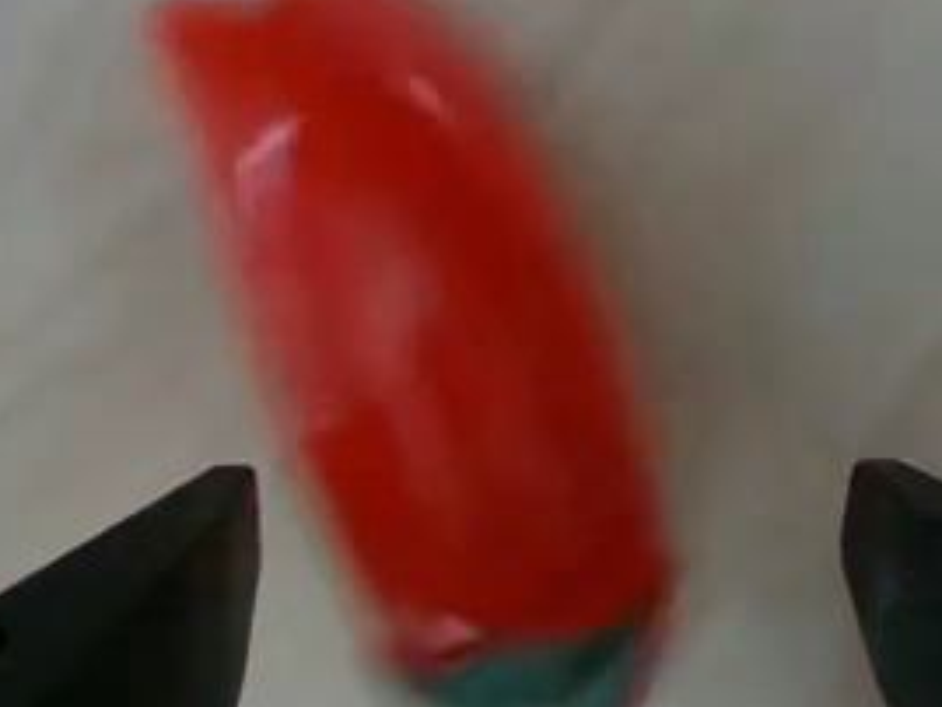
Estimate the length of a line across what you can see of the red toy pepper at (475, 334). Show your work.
Actual span ~ 2.9 cm
Endpoints: (284, 409), (597, 287)
Span in pixels = sqrt((597 - 284)**2 + (409 - 287)**2) = 336 px
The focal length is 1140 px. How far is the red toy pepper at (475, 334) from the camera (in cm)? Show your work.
Depth = focal length * actual span / span in pixels = 1140 * 2.9 / 336 = 9.8 cm
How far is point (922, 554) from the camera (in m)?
0.084
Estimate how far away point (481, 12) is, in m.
0.109
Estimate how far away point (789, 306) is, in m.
0.111
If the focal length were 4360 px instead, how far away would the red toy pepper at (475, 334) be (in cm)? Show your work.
Depth = focal length * actual span / span in pixels = 4360 * 2.9 / 336 = 37.6 cm
